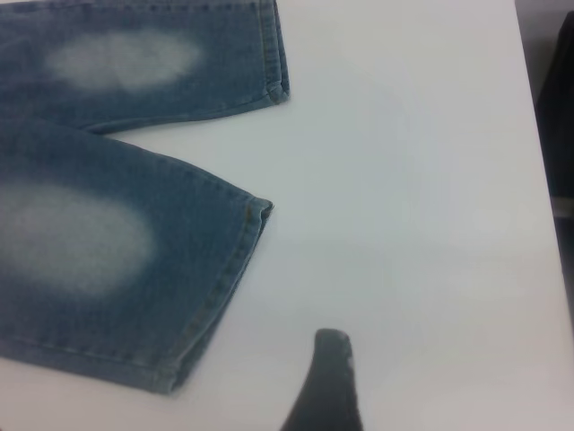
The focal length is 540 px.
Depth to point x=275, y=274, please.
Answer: The camera is 45.0 cm from point x=275, y=274.
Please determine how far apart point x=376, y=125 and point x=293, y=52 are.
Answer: My estimate is 13.5 cm.
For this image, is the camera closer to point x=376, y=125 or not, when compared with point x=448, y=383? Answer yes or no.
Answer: No
